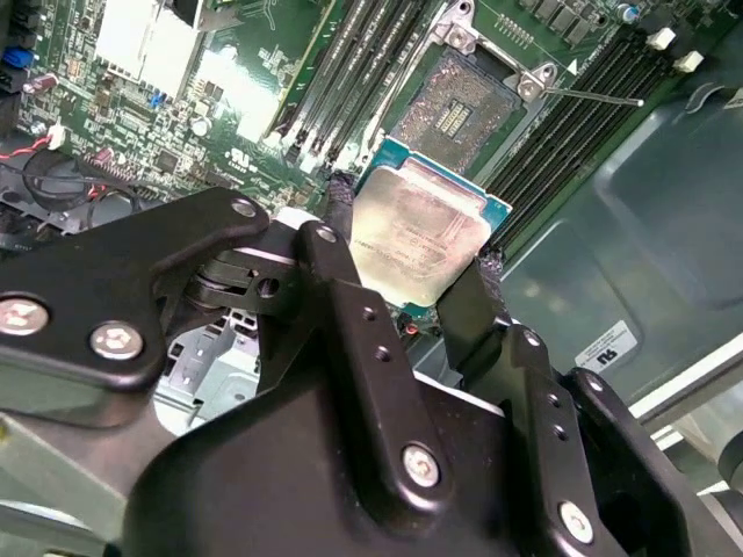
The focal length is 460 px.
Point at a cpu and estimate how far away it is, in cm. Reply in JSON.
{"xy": [424, 226], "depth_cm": 14.0}
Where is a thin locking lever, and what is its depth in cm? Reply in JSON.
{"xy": [592, 95], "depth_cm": 24.4}
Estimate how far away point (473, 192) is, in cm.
14.1
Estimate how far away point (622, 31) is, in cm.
22.9
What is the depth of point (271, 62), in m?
0.246
